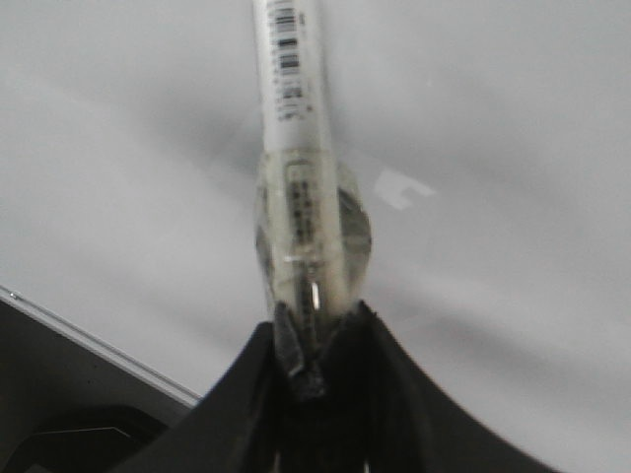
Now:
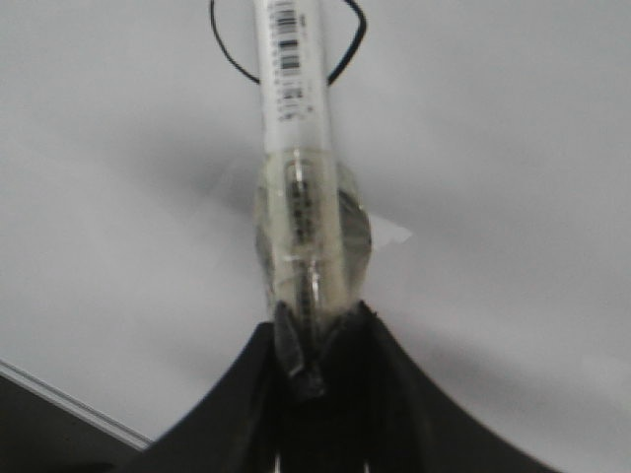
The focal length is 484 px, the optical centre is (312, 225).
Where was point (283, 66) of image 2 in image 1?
moved
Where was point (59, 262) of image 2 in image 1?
[88, 198]
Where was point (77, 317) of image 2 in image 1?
[106, 257]
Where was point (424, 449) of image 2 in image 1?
on the gripper
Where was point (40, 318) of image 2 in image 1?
[67, 258]
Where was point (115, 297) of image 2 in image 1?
[147, 236]
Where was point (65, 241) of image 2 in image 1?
[94, 175]
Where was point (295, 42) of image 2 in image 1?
moved
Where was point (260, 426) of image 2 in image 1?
on the gripper
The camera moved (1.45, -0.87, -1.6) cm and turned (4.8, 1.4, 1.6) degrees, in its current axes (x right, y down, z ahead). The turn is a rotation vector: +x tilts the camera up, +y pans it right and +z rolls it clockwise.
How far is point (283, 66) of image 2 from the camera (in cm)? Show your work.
In image 1: it moved, so can't triangulate
Depth ≈ 12.6 cm
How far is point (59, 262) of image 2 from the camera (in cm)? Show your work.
In image 1: (88, 198)
Lens distortion: small
With the camera's turn undone = (88, 198) rotated by (-4.8, -1.4, -1.6) degrees = (74, 245)
Disparity in y = 245 − 262 = -17 px
Pixels from centre = 245 − 225 = 20 px
Depth = (focal length × move down − pixels from centre × move ahead) ÷ disparity = (484 × (-0.87) − 20 × (-1.6)) ÷ (-17) = (-421.08 − (-32)) ÷ (-17) = -389.08 ÷ (-17) = 22.9 cm
